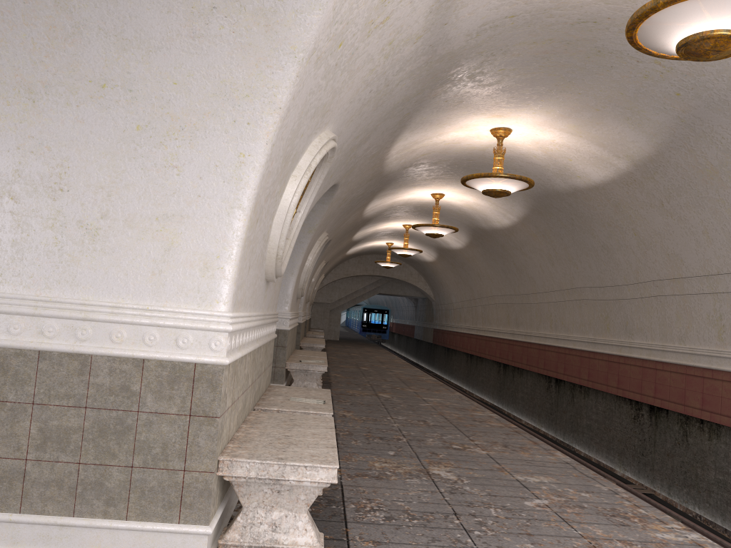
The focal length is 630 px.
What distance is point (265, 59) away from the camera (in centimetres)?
289

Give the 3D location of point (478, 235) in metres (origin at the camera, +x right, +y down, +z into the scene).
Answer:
(2.91, -0.98, 16.29)

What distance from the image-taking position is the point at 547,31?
5703mm

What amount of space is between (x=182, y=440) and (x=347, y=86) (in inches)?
98.6

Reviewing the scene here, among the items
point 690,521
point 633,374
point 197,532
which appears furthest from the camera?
point 633,374

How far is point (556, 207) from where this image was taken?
443 inches

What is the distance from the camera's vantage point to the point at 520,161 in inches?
400

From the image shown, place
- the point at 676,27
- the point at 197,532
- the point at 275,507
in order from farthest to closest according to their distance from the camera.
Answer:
1. the point at 676,27
2. the point at 275,507
3. the point at 197,532

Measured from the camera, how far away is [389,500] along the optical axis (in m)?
4.43

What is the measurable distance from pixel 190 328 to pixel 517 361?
14.2 metres

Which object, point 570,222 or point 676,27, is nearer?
point 676,27

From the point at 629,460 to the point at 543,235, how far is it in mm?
4575

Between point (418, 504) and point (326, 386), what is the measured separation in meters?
6.65

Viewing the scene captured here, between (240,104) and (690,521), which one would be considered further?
(690,521)

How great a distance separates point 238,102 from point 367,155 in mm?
4762

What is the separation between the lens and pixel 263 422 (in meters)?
4.21

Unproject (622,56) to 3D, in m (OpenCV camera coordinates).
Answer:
(2.50, -2.11, 6.15)

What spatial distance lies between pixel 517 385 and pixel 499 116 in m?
9.88

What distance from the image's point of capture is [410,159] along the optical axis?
32.4 feet

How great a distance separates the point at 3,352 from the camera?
10.0 ft

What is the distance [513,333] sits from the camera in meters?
16.8

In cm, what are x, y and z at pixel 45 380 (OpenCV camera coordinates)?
(-155, 52, 307)

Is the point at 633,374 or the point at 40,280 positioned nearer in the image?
the point at 40,280
